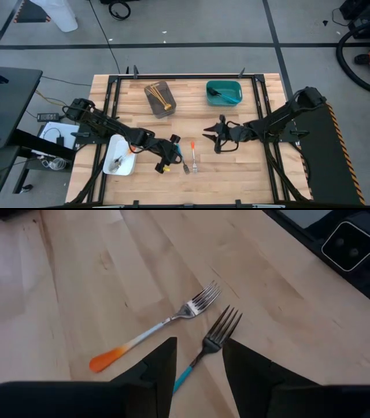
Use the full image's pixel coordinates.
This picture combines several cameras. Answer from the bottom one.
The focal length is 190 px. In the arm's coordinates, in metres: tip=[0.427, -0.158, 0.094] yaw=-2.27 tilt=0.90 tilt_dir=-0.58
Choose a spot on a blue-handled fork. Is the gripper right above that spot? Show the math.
Blue-handled fork: pixel (209, 347)
Going straight down, the gripper lands at: (210, 382)
Offset right in the image: about 0.001 m
Offset up in the image: about 0.035 m
Image right, in the arm's axes = (cos(yaw), sin(yaw)) = (cos(-2.27), sin(-2.27)) = (-0.644, -0.765)
Image up, in the arm's axes = (-sin(yaw), cos(yaw)) = (0.765, -0.644)
Move = offset right * image right + offset up * image up = 0.001 * (-0.644, -0.765) + 0.035 * (0.765, -0.644) = (0.026, -0.023) m
Goal = tip + move = (0.427, -0.158) + (0.026, -0.023) = (0.453, -0.181) m
Length of the move = sqrt(0.026^2 + (-0.023)^2) = 0.035 m
Lined up (within 0.02 m)? 0.035 >= 0.02, so no
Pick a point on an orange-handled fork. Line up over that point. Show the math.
Orange-handled fork: pixel (154, 329)
Going straight down, the gripper lands at: (210, 382)
Offset right in the image: about -0.061 m
Offset up in the image: about 0.058 m
Image right, in the arm's axes = (cos(yaw), sin(yaw)) = (cos(-2.27), sin(-2.27)) = (-0.644, -0.765)
Image up, in the arm's axes = (-sin(yaw), cos(yaw)) = (0.765, -0.644)
Move = offset right * image right + offset up * image up = -0.061 * (-0.644, -0.765) + 0.058 * (0.765, -0.644) = (0.084, 0.009) m
Goal = tip + move = (0.427, -0.158) + (0.084, 0.009) = (0.511, -0.149) m
Length of the move = sqrt(0.084^2 + 0.009^2) = 0.084 m
Lined up before the move (within 0.02 m)? 0.084 >= 0.02, so no
